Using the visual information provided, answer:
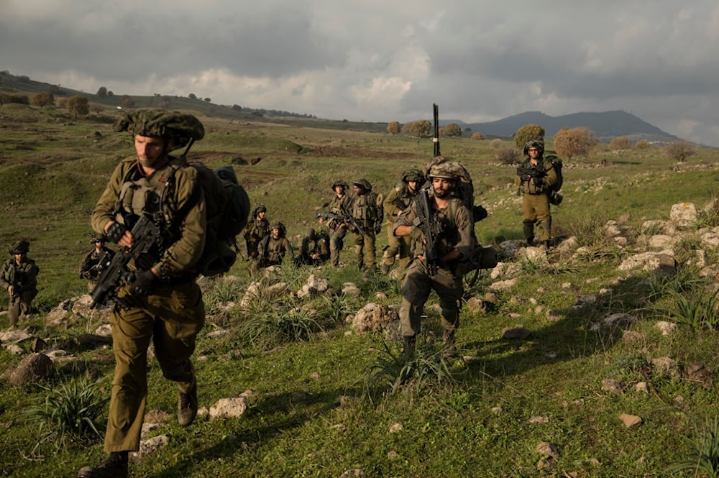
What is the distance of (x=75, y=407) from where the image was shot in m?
3.72

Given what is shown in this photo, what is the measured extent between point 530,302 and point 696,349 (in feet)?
7.37

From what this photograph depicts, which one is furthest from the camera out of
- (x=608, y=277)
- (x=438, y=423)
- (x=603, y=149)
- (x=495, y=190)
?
(x=603, y=149)

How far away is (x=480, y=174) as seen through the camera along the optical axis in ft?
97.6

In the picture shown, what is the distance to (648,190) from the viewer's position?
1366cm

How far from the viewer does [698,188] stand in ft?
42.0

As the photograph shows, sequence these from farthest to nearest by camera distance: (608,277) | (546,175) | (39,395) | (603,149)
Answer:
(603,149)
(546,175)
(608,277)
(39,395)

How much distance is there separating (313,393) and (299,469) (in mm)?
1199

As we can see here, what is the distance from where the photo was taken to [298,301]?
285 inches

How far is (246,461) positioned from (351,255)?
36.6 feet

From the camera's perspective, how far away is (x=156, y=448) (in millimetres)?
3539

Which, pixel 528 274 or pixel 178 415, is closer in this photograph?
pixel 178 415

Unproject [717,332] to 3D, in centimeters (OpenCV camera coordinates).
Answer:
(328, 85, 451)

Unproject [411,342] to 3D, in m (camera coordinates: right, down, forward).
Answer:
(0.48, 0.96, 4.57)

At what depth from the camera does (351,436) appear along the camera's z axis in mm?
3504

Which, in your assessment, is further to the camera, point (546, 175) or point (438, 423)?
point (546, 175)

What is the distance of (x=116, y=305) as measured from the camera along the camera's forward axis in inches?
127

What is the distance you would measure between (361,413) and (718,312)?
358 cm

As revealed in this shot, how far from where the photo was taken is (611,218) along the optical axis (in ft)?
38.0

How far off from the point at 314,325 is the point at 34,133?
51202mm

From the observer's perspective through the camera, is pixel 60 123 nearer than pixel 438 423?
No

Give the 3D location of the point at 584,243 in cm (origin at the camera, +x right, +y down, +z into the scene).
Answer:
(383, 7, 840)

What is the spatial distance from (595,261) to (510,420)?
15.9ft
